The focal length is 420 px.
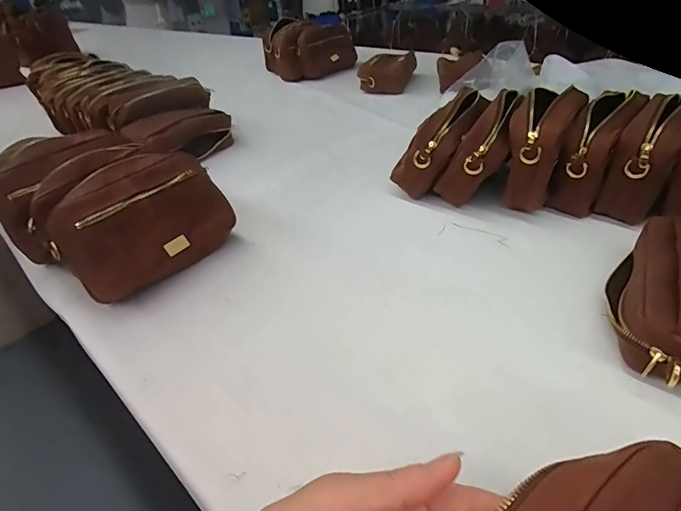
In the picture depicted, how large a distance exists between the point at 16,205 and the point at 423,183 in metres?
0.532

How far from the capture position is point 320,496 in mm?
193

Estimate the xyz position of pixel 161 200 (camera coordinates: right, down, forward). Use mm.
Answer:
(-207, -63, 485)

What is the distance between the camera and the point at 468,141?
0.536m

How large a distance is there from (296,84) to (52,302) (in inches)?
38.62

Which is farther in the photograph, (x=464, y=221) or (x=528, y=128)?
(x=464, y=221)

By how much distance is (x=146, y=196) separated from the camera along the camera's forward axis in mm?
486

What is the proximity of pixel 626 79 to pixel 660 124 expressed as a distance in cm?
48.0

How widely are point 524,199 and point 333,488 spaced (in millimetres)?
465

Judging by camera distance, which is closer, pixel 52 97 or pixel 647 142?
pixel 647 142

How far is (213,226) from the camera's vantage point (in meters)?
0.529

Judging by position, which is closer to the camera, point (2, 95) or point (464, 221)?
point (464, 221)

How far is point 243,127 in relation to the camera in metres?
0.925

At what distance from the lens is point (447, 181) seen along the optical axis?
0.575 meters

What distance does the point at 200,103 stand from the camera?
89.4cm

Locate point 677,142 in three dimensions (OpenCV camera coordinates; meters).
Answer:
(0.378, -0.127, 0.471)

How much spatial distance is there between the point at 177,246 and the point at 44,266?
0.231m

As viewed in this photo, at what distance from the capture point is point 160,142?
2.528ft

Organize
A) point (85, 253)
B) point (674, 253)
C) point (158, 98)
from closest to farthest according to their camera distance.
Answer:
point (674, 253) → point (85, 253) → point (158, 98)

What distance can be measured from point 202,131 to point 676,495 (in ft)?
2.713

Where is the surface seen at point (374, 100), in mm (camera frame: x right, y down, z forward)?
(90, -405, 1099)

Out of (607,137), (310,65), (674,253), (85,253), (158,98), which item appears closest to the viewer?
(674,253)

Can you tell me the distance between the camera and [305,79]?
4.269 feet
